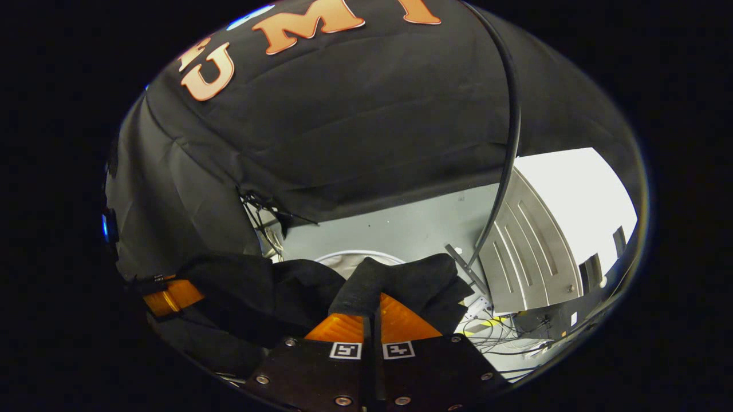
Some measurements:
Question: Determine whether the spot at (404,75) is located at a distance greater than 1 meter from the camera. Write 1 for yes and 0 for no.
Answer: 0

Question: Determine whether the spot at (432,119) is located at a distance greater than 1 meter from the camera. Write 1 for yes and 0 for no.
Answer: 0

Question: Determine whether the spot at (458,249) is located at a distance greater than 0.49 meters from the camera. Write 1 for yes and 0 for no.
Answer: 1

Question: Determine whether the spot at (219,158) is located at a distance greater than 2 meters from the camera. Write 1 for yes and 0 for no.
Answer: 0

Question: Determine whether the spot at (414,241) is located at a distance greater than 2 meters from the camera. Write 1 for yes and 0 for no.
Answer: 0

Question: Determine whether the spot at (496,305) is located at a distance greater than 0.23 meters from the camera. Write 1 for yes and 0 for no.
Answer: 1

